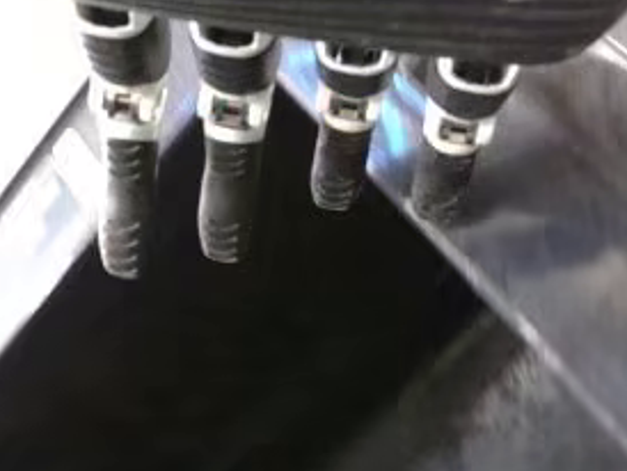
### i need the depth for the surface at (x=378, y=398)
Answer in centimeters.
45.6 centimeters.

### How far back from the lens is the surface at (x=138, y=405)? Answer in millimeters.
298 millimeters.

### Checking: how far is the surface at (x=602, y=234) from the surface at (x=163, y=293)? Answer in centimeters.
14.6 centimeters.

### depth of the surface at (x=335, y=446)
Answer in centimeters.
46.8 centimeters.

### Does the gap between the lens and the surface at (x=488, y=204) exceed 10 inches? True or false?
False.

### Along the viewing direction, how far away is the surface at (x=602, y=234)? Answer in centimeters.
15.1 centimeters.

